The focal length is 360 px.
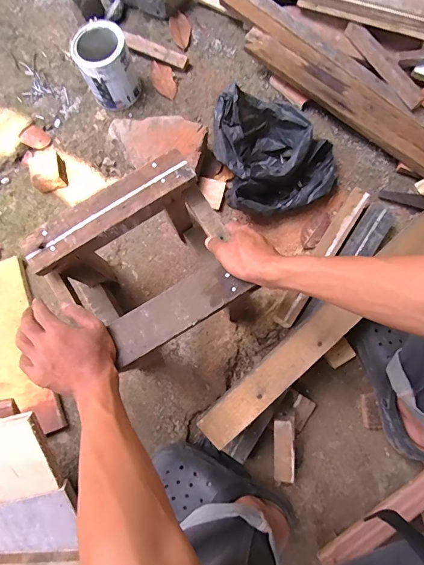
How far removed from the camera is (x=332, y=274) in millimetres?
389

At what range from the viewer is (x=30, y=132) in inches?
32.40

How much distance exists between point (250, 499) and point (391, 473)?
0.279m

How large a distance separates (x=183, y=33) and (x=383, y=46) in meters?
0.445

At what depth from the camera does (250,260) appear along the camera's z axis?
46.0cm

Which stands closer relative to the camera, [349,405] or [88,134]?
[349,405]

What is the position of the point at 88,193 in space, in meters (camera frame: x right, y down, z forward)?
(-0.271, -0.196, 0.791)

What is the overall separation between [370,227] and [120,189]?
481 millimetres

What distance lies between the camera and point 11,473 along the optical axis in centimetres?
45.4

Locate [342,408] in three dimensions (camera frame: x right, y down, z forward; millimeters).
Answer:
(254, 245, 701)

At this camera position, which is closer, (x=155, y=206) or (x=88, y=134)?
(x=155, y=206)

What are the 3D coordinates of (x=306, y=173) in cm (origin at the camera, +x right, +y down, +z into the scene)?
(19.7, -22.6, 75.2)

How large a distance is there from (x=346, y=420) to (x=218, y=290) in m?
0.412

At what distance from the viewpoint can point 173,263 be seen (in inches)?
29.53

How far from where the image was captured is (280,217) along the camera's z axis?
0.778m

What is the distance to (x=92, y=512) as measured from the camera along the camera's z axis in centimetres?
26.7

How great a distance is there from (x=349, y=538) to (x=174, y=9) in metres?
1.113

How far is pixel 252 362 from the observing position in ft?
2.413

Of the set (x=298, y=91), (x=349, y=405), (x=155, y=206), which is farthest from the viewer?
(x=298, y=91)

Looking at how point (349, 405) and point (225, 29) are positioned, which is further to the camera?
point (225, 29)

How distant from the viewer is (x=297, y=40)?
785 mm

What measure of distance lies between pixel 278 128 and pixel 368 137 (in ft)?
0.625

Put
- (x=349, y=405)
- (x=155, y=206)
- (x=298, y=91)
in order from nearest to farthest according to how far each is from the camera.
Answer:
(x=155, y=206)
(x=349, y=405)
(x=298, y=91)
